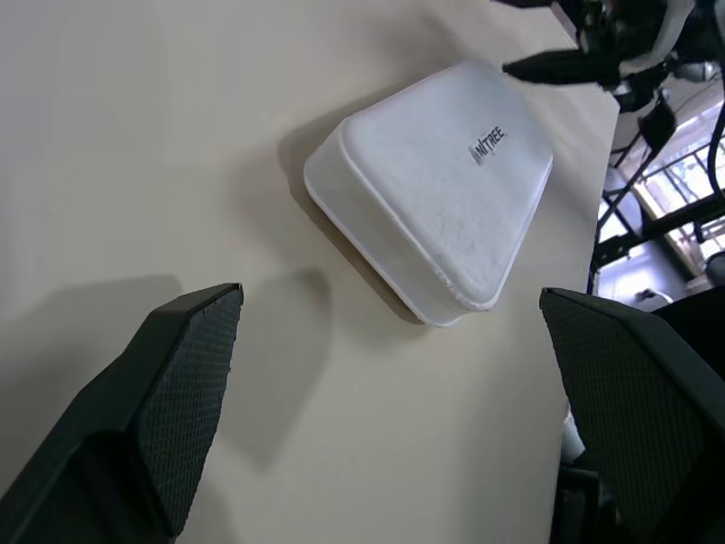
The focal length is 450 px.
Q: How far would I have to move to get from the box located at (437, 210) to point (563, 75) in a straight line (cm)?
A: 18.6
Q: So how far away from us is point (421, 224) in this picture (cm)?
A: 15.2
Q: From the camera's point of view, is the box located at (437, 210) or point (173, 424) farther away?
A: box located at (437, 210)
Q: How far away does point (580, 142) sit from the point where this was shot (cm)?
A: 38.3
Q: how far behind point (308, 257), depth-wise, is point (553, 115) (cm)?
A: 21.1
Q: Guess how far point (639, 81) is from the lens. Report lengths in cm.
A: 28.3
